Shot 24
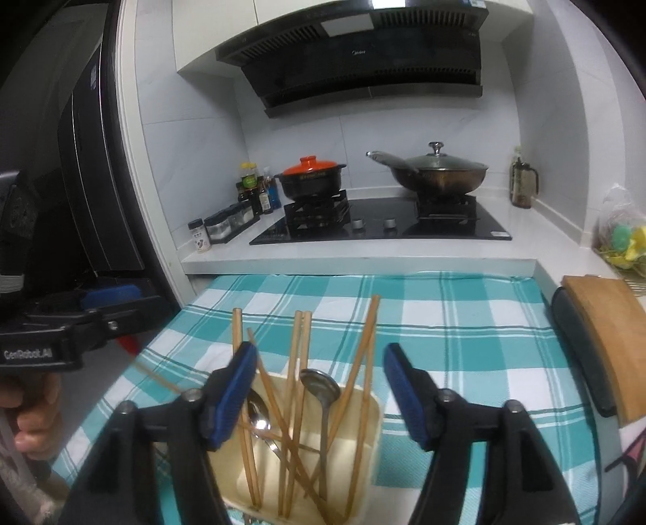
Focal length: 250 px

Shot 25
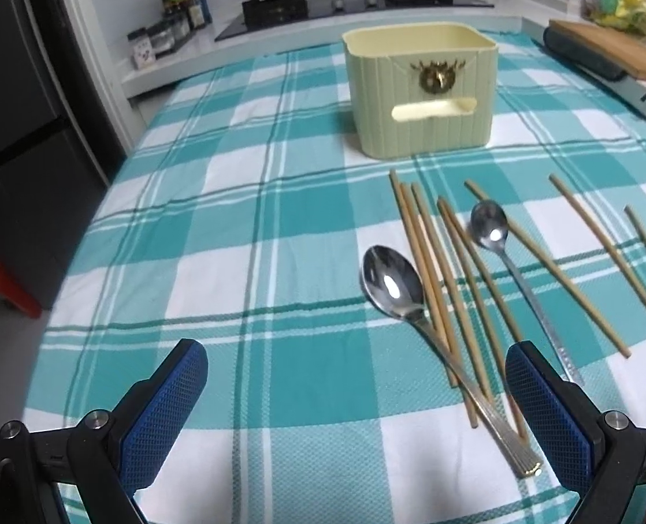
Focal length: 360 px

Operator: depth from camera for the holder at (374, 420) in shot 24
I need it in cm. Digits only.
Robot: 16.3
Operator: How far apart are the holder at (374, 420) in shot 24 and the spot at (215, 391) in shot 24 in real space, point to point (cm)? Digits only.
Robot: 13.2
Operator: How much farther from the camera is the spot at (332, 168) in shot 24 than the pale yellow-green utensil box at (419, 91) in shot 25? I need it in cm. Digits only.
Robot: 41.2
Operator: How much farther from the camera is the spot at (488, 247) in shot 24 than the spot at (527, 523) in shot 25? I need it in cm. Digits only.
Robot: 33.1
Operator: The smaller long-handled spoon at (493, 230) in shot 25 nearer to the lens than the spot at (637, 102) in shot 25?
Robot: yep
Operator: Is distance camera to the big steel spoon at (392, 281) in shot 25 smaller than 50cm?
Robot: yep
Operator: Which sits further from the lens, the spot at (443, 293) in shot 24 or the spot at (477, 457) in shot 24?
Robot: spot at (443, 293) in shot 24
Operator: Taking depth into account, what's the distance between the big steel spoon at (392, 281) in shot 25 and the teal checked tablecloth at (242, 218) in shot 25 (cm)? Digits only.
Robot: 18.2
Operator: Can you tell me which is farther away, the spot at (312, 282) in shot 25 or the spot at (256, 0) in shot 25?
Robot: spot at (256, 0) in shot 25
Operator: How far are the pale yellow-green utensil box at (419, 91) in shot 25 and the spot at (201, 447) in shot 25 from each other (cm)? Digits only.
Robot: 36.8
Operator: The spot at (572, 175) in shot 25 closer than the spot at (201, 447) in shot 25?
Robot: nope
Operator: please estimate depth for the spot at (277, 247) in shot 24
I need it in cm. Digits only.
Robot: 68.4
